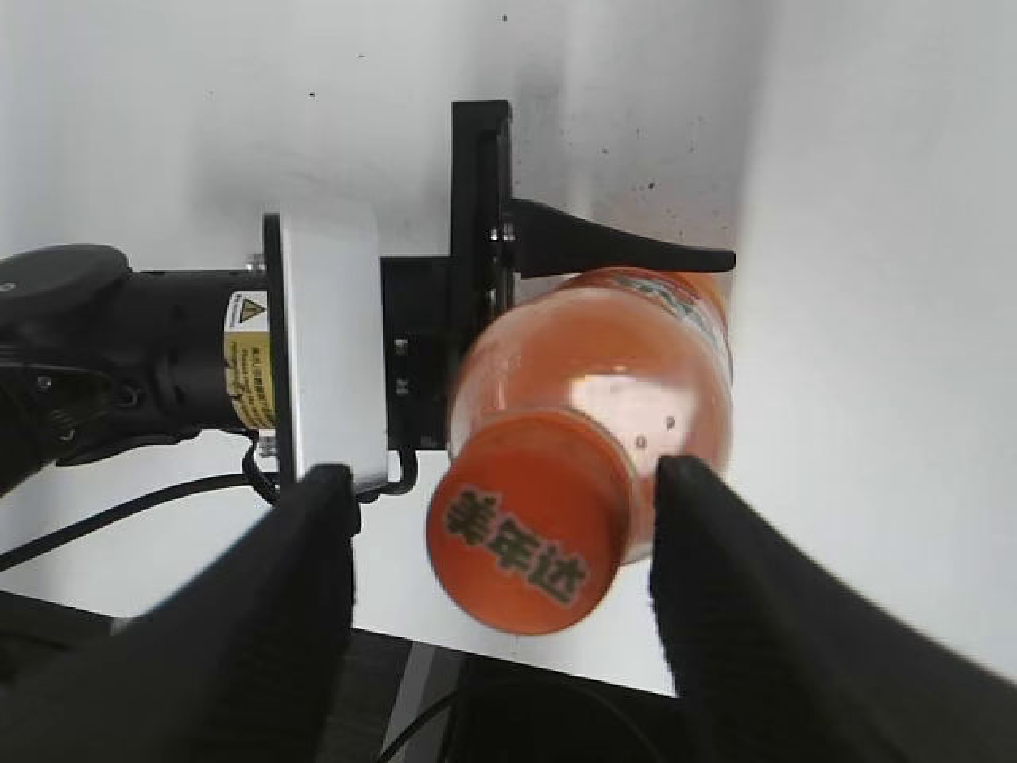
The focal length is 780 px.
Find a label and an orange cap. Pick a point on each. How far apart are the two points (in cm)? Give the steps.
Label: at (245, 329), depth ≈ 22.7 cm
Orange cap: at (528, 517), depth ≈ 10.2 cm
Offset across the image ≈ 8.4 cm
Depth offset = 22.7 - 10.2 = 12.5 cm
Total distance = √(offset across the image² + depth offset²) = √(8.4² + 12.5²) = 15.1 cm
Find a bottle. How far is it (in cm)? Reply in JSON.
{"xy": [601, 377], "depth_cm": 12.5}
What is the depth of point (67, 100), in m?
0.38
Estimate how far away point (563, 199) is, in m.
0.33
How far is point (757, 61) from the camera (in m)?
0.30
